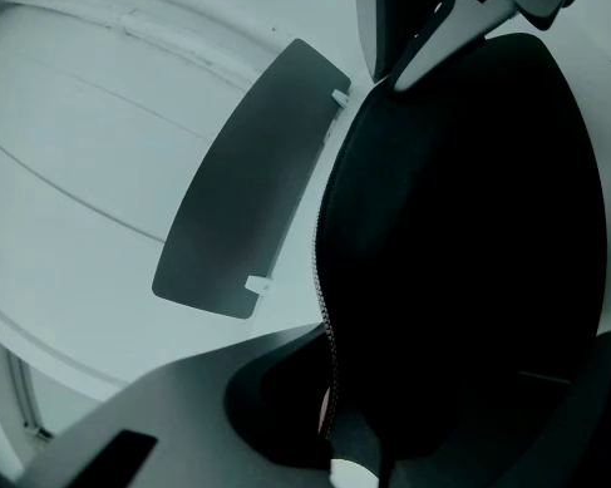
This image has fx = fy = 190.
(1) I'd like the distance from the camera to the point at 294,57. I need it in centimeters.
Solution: 44.9
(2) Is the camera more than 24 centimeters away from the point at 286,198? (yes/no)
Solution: yes
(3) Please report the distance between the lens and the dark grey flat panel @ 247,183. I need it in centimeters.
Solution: 45.8
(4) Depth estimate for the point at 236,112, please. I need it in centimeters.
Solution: 41.8
